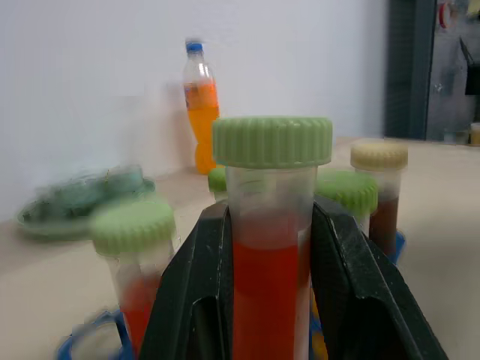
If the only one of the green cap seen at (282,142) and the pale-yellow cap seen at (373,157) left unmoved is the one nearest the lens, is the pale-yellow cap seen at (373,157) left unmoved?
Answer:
no
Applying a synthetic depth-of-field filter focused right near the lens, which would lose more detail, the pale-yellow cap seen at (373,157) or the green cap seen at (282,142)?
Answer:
the pale-yellow cap
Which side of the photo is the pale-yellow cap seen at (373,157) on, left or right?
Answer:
right
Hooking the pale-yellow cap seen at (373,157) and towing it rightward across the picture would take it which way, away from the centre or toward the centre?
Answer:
away from the centre
